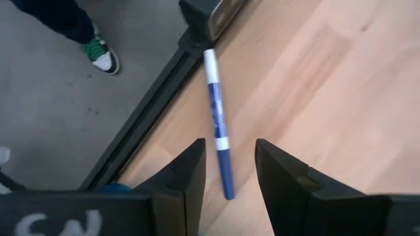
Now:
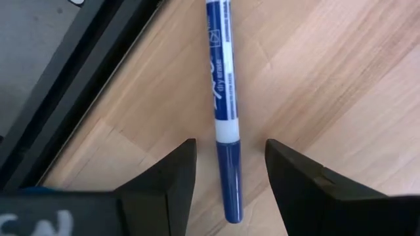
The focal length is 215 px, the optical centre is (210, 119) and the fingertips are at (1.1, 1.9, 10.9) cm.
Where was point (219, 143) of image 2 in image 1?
[218, 151]
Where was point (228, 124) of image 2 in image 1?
[222, 140]
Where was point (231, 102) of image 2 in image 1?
[223, 128]
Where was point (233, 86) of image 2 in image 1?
[223, 120]
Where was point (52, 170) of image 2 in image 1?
[123, 172]
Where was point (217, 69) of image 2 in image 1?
[215, 112]
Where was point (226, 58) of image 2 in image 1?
[219, 107]
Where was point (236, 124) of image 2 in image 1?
[226, 140]
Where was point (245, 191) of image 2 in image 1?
[235, 181]
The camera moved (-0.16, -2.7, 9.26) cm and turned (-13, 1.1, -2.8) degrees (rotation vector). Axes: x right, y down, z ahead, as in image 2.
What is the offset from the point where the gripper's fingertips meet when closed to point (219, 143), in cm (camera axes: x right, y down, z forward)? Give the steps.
Match in image 1: (218, 151)
Lens distortion: small
Corrected for the turn = (218, 151) rotated by (13, -1.1, 2.8) degrees = (213, 102)
Shift in y = 102 - 143 = -41 px
Pixels from centre = 102 - 119 = -17 px
Depth = (focal length * move down - pixels from centre * move ahead) / shift = (215 * (-2.7) - (-17) * 9.26) / (-41) = (-580.5 - (-157.42)) / (-41) = -423.08 / (-41) = 10.3 cm
Right of the camera = (x - centre x) * depth / focal length = (219 - 210) * 10.3 / 215 = 0.4 cm
Down from the camera = (y - centre y) * depth / focal length = (143 - 119) * 10.3 / 215 = 1.1 cm
From the fingertips = (right, down, depth) - fingertips = (0.4, 1.1, 10.3) - (1.1, 1.9, 10.9) = (-0.7, -0.8, -0.6) cm
Between the fingers? yes
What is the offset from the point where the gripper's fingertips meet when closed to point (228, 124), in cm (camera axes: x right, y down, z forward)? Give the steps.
Match in image 1: (222, 140)
Lens distortion: small
Corrected for the turn = (222, 140) rotated by (13, -1.1, 2.8) degrees = (218, 91)
Shift in y = 91 - 124 = -33 px
Pixels from centre = 91 - 119 = -28 px
Depth = (focal length * move down - pixels from centre * move ahead) / shift = (215 * (-2.7) - (-28) * 9.26) / (-33) = (-580.5 - (-259.28)) / (-33) = -321.22 / (-33) = 9.7 cm
Right of the camera = (x - centre x) * depth / focal length = (228 - 210) * 9.7 / 215 = 0.8 cm
Down from the camera = (y - centre y) * depth / focal length = (124 - 119) * 9.7 / 215 = 0.2 cm
From the fingertips = (right, down, depth) - fingertips = (0.8, 0.2, 9.7) - (1.1, 1.9, 10.9) = (-0.3, -1.7, -1.2) cm
Between the fingers? no
